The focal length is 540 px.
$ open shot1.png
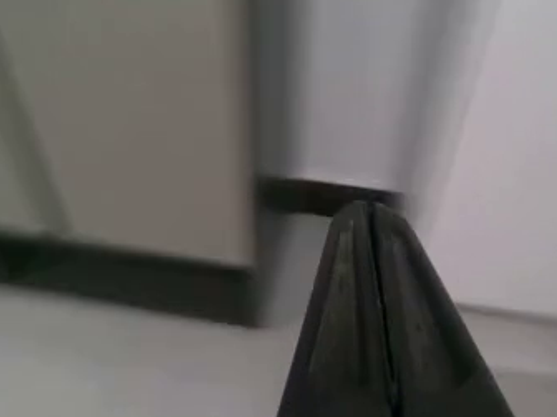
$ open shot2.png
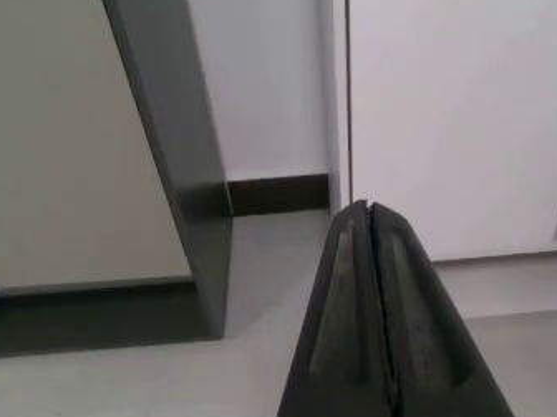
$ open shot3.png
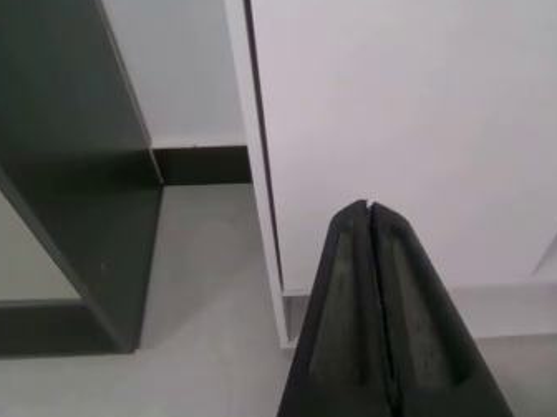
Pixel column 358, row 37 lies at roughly 27 cm from the camera.
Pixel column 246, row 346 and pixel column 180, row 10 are 34 cm apart.
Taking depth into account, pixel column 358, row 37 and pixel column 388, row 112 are 5 cm apart.
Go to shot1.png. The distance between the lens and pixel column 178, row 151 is 50 cm.
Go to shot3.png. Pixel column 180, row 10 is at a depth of 52 cm.
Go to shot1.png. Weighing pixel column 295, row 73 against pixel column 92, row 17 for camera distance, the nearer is pixel column 92, row 17.
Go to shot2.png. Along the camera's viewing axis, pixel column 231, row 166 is 78 cm out.
